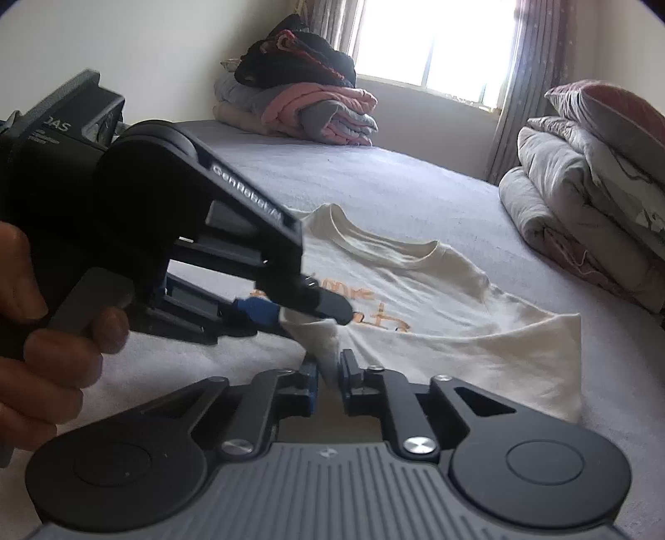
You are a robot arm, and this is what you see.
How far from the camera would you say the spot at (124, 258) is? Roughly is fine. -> 0.10 meters
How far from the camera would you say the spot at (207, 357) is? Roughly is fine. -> 0.18 meters
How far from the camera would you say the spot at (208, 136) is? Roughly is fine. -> 0.96 meters
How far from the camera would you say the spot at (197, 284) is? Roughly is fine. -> 0.25 meters
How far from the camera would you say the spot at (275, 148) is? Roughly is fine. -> 0.89 meters
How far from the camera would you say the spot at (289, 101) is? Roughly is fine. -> 1.03 meters
